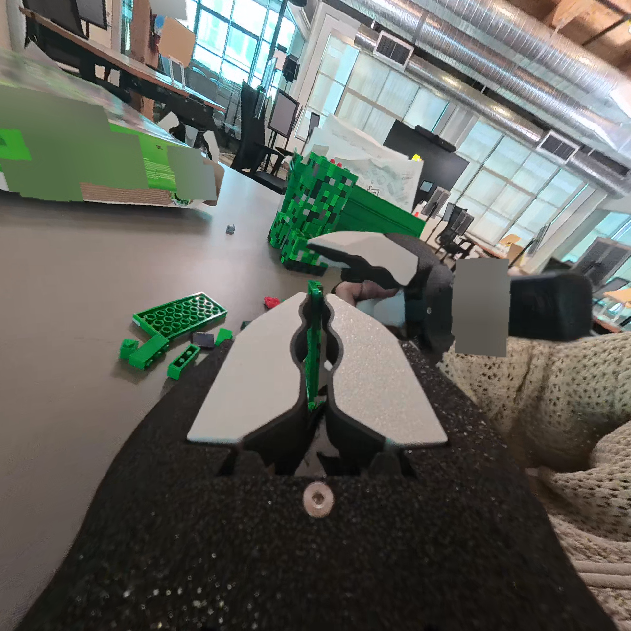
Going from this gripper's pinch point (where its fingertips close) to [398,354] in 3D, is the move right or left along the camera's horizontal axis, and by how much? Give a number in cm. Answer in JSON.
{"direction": "right", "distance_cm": 2.8}

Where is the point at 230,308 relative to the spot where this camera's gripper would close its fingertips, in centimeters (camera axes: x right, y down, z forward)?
(-8.2, 0.2, 11.1)

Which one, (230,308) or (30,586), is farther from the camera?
(230,308)

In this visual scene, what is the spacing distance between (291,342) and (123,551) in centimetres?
6.3

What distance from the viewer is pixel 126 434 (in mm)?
136

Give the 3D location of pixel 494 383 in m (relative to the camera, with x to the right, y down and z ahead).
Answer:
(0.211, 0.080, 0.312)

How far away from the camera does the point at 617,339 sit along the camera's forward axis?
0.946 feet

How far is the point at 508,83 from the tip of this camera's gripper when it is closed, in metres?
5.917

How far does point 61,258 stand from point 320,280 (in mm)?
286

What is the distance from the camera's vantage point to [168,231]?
0.318 metres

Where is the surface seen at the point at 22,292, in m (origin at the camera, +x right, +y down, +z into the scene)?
(-0.190, -0.015, 0.172)

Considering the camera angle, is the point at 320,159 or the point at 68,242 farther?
the point at 320,159

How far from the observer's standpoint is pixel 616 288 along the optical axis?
8.405 ft

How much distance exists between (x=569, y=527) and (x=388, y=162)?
1.992ft

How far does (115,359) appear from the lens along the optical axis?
0.164 m

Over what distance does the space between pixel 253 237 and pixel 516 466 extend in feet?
1.374

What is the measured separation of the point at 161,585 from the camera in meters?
0.040

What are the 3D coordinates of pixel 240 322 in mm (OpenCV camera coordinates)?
(-70, 6, 245)

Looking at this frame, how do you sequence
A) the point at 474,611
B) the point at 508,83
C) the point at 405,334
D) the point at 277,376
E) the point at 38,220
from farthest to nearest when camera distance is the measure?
1. the point at 508,83
2. the point at 38,220
3. the point at 405,334
4. the point at 277,376
5. the point at 474,611

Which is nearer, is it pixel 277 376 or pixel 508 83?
pixel 277 376

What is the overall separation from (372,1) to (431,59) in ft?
5.567

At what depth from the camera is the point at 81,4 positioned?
2242 mm

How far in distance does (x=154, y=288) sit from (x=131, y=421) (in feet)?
0.410

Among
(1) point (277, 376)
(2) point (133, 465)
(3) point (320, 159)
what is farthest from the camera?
(3) point (320, 159)

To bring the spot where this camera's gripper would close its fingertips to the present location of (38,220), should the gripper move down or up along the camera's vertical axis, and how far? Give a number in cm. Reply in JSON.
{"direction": "up", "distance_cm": 7.5}

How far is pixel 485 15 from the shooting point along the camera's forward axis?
3175mm

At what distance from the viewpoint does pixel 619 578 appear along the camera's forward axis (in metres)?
0.184
